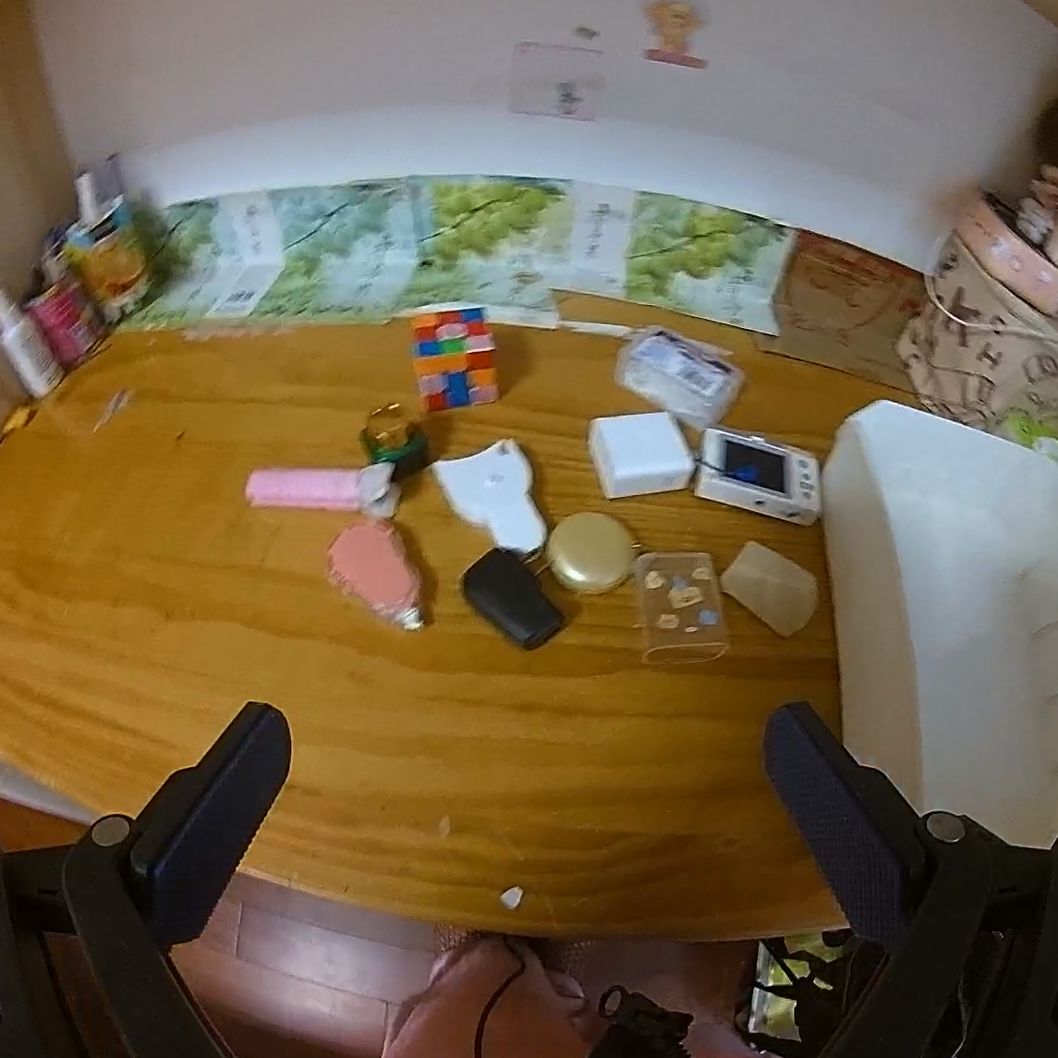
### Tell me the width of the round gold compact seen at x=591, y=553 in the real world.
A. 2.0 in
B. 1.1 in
A

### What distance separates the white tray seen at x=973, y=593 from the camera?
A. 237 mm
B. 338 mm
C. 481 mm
B

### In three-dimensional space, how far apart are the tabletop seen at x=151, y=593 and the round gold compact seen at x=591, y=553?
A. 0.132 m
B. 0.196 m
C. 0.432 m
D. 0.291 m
D

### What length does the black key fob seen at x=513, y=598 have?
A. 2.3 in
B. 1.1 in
A

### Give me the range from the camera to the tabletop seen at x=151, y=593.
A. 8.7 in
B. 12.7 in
B

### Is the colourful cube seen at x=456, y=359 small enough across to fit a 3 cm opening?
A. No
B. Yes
A

